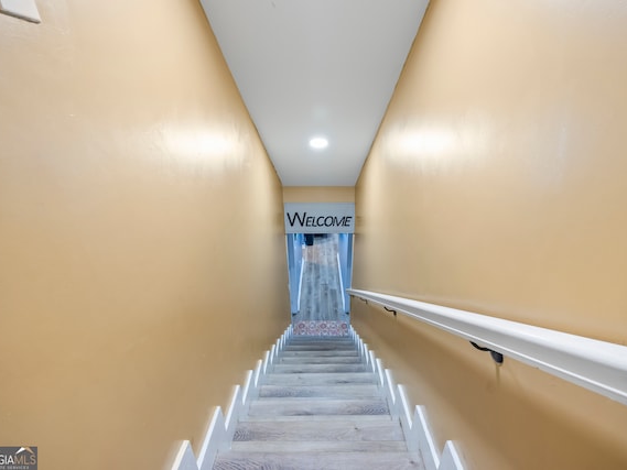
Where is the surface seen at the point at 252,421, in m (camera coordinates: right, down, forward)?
(-0.36, 1.13, 1.75)

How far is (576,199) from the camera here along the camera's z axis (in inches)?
20.4

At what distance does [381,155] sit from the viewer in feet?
8.17

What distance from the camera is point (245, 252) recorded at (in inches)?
83.4

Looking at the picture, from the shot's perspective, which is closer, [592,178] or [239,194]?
[592,178]

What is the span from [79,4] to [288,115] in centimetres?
181

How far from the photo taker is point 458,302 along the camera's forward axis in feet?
3.31

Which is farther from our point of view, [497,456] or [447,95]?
[447,95]

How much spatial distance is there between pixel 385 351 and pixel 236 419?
3.88 ft

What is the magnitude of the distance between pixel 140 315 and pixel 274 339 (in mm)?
2839

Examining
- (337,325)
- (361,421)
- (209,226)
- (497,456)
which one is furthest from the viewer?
(337,325)

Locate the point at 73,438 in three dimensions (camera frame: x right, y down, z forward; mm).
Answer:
(-479, 408, 587)

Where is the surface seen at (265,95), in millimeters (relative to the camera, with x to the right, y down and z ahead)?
(-343, -1000, 2065)

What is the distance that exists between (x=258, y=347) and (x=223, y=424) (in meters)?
1.01

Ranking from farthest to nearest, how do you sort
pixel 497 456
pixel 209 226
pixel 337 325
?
pixel 337 325, pixel 209 226, pixel 497 456

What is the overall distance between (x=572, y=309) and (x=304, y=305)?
27.3 feet

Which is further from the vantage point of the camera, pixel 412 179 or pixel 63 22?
pixel 412 179

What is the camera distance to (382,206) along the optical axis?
8.11ft

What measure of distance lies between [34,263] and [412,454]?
1.69 m

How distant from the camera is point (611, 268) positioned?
0.46 metres

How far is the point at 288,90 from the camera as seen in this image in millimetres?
2006

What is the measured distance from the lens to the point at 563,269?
1.81ft

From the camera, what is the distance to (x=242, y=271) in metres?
2.04
